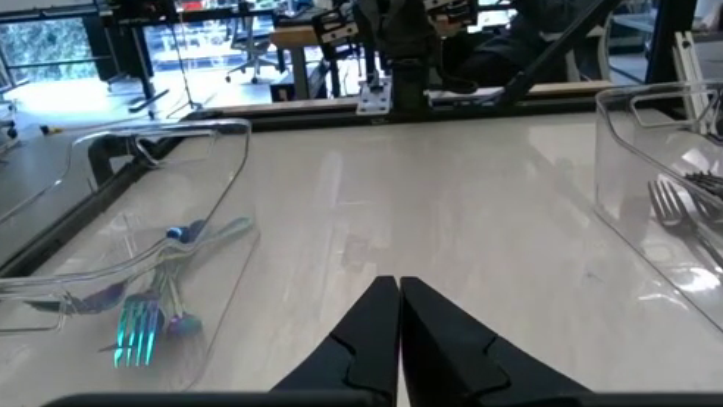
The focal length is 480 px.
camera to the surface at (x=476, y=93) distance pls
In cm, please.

Estimated at 77.0 cm.

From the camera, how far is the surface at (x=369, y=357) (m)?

It's about 0.067 m away.

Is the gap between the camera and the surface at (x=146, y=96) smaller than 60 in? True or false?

False

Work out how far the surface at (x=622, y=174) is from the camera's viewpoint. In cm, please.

That's 52.4 cm.

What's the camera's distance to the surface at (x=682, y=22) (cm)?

62.8 cm.

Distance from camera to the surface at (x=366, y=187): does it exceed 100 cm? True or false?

False

